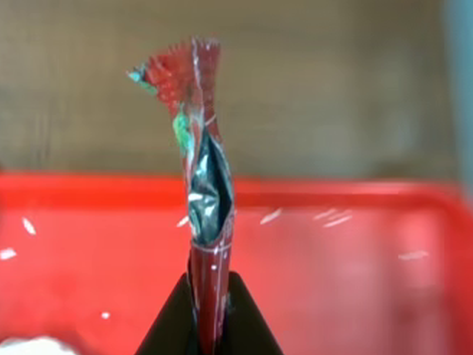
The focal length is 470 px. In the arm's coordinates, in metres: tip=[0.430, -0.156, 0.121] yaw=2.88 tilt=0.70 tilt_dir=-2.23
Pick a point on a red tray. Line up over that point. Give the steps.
Red tray: pixel (373, 265)
Spot straight below the gripper: (126, 251)
Offset right in the image ≈ 0.135 m
Offset up in the image ≈ -0.010 m
Image right, in the arm's axes = (cos(yaw), sin(yaw)) = (cos(2.88), sin(2.88)) = (-0.966, 0.259)
Image up, in the arm's axes = (-sin(yaw), cos(yaw)) = (-0.259, -0.966)
Move = offset right * image right + offset up * image up = 0.135 * (-0.966, 0.259) + (-0.010) * (-0.259, -0.966) = (-0.128, 0.045) m
New position = tip + move = (0.430, -0.156) + (-0.128, 0.045) = (0.302, -0.111) m
Distance to move = sqrt((-0.128)^2 + 0.045^2) = 0.136 m
Lined up before the move (within 0.02 m)? 0.136 >= 0.02, so no
